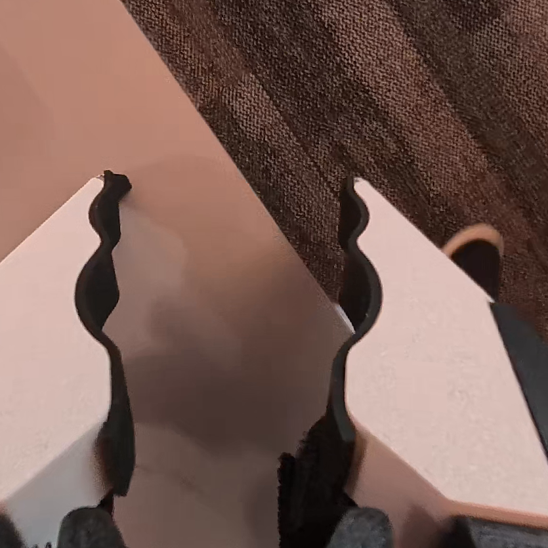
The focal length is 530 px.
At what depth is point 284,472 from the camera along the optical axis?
0.164m

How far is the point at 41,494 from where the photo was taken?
64 millimetres

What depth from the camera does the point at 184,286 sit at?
153mm

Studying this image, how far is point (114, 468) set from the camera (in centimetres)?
7.5

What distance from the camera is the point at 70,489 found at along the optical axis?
68mm

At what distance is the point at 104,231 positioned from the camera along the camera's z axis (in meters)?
0.117

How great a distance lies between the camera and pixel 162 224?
15.0cm

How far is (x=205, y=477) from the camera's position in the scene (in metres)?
0.161
